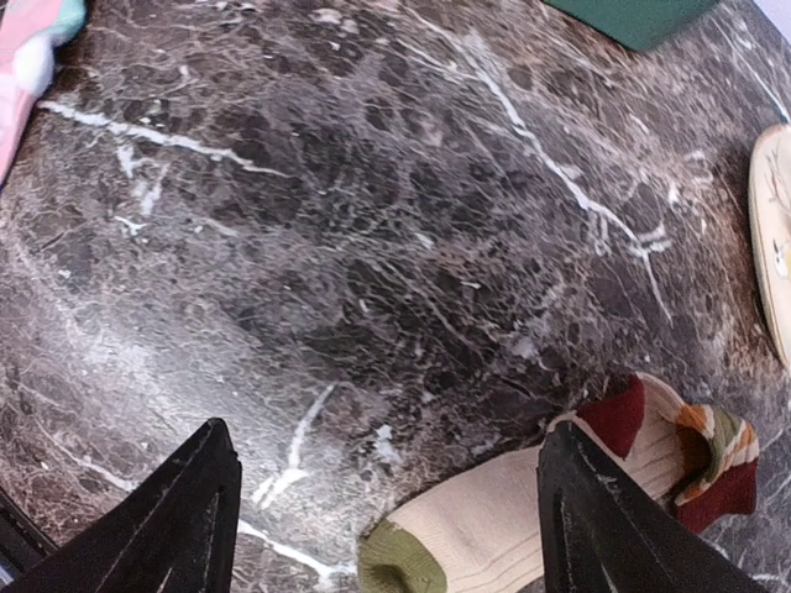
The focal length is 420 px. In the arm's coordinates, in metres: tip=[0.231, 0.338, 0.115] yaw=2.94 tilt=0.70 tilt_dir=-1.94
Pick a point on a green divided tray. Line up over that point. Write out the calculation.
Green divided tray: pixel (638, 24)
Where the gripper would land: (357, 385)
Gap right in the picture ≈ 0.161 m
Gap up in the picture ≈ 0.201 m
Picture right, in the arm's axes = (cos(yaw), sin(yaw)) = (cos(2.94), sin(2.94)) = (-0.980, 0.200)
Picture up, in the arm's axes = (-sin(yaw), cos(yaw)) = (-0.200, -0.980)
Move = gap right · picture right + gap up · picture up = 0.161 · (-0.980, 0.200) + 0.201 · (-0.200, -0.980) = (-0.198, -0.165) m
Target = tip + move = (0.231, 0.338) + (-0.198, -0.165) = (0.033, 0.173) m
Distance to move = √((-0.198)² + (-0.165)²) = 0.258 m
Lined up to begin with (within 0.02 m)? 0.258 ≥ 0.02, so no
